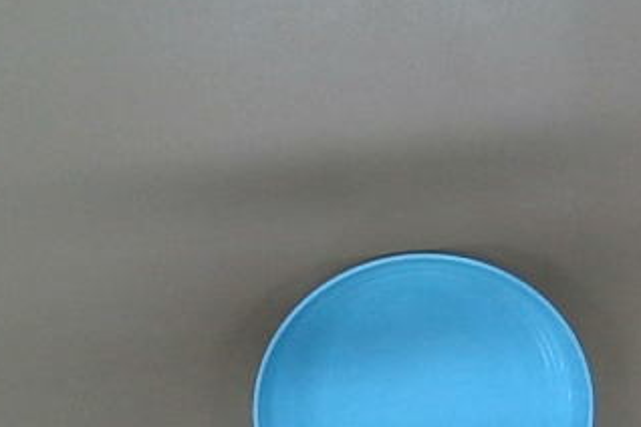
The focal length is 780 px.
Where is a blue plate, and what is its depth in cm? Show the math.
Pixel: (424, 403)
Edge pixels: (254, 408), (591, 408)
Apparent size = 591 − 254 = 337 px
True size ≈ 19.5 cm
Depth = focal length × true size / apparent size = 780 × 19.5 / 337 = 45.1 cm
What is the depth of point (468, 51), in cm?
43.0
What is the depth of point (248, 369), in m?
0.470
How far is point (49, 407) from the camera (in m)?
0.472
